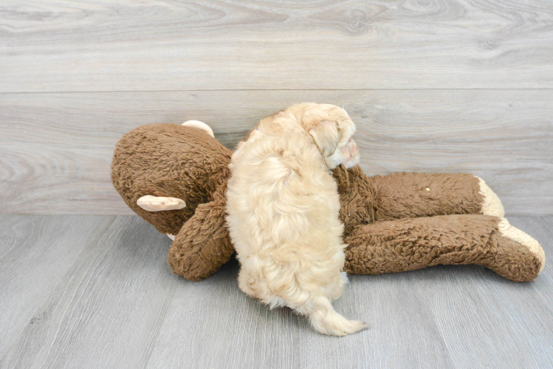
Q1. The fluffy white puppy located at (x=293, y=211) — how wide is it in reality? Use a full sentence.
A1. To fit around the fluffy white puppy located at (x=293, y=211), the fingers should spread 0.121 m.

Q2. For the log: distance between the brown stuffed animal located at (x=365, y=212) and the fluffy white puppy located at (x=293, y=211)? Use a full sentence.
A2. Between the brown stuffed animal located at (x=365, y=212) and the fluffy white puppy located at (x=293, y=211), the distance is 0.151 m.

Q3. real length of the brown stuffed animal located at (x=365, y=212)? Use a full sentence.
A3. From one end to the other, the brown stuffed animal located at (x=365, y=212) is roughly 0.543 m.

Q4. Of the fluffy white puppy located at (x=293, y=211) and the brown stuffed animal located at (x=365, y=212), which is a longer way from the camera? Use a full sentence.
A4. In terms of distance to the camera, between the fluffy white puppy located at (x=293, y=211) and the brown stuffed animal located at (x=365, y=212) the larger belongs to the brown stuffed animal.

